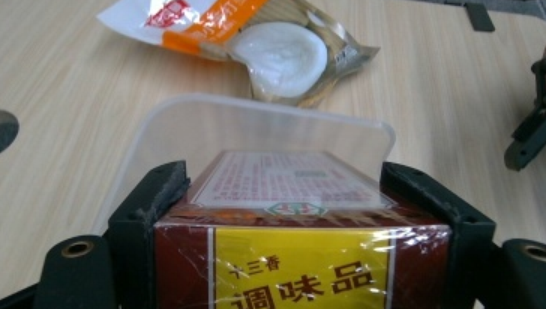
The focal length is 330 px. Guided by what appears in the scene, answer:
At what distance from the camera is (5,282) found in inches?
7.68

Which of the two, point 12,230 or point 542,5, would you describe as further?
point 542,5

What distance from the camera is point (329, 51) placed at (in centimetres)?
29.2

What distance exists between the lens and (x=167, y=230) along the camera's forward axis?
0.066 metres

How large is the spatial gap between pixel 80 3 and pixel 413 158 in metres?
0.363

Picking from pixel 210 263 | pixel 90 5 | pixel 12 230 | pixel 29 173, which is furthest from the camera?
pixel 90 5

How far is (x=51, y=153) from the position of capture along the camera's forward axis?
9.65 inches

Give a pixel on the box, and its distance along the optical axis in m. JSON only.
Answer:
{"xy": [302, 273], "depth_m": 0.068}

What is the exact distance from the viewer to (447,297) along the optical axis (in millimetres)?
71

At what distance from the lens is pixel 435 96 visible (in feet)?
1.016

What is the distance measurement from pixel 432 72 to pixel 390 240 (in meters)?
0.304

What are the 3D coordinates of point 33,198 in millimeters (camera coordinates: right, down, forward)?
(-174, 32, 226)

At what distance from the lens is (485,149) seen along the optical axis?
28.3cm

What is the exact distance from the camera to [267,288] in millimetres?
68

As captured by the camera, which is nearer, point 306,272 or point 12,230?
point 306,272

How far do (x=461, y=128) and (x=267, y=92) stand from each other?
0.175 meters

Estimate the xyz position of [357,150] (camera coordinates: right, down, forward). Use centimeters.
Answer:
(5.0, -0.2, 19.8)

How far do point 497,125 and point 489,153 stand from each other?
35mm
